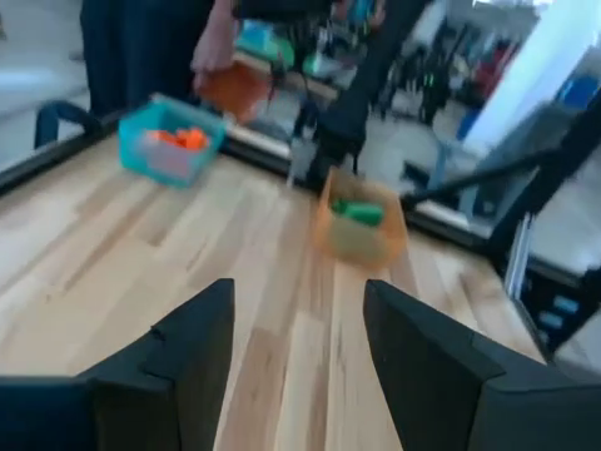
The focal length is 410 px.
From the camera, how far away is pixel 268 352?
1.335ft

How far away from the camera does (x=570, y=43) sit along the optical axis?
3317 mm

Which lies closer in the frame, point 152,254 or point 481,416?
point 481,416

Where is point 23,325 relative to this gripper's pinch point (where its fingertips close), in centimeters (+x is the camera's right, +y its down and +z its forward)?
(-23.6, 6.4, 21.3)

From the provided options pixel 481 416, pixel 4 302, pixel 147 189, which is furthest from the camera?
pixel 147 189

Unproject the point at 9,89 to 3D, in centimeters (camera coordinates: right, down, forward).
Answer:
(-203.3, -95.0, 266.6)

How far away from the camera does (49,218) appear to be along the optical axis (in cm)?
44.1

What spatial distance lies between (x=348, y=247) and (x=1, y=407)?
573 mm

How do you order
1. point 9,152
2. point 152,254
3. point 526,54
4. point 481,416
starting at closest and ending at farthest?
point 481,416 < point 152,254 < point 9,152 < point 526,54

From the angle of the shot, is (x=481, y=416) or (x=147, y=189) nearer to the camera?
(x=481, y=416)

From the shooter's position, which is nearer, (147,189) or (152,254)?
(152,254)

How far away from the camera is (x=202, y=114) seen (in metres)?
0.726

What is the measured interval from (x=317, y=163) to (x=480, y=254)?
1.202 feet

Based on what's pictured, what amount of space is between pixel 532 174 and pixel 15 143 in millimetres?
2486

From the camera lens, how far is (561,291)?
0.827 meters

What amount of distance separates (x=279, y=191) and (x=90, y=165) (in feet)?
1.031

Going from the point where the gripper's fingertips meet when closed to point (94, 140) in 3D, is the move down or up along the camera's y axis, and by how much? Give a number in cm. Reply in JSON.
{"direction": "up", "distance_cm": 15.4}

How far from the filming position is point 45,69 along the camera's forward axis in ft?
10.409

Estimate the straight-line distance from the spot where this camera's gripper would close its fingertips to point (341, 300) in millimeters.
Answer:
427

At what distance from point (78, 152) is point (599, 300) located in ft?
3.220

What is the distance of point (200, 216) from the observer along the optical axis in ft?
1.861

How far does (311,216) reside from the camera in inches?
27.33

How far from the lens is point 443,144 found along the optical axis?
2.368 m

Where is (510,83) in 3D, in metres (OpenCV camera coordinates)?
(1.745, -1.189, 3.528)

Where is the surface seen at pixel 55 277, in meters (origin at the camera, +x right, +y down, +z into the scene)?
(-0.240, 0.051, 0.378)

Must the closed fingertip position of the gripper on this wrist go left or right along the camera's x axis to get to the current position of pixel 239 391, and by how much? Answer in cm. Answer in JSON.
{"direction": "left", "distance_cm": 5.6}

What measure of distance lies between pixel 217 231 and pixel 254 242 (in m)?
0.054
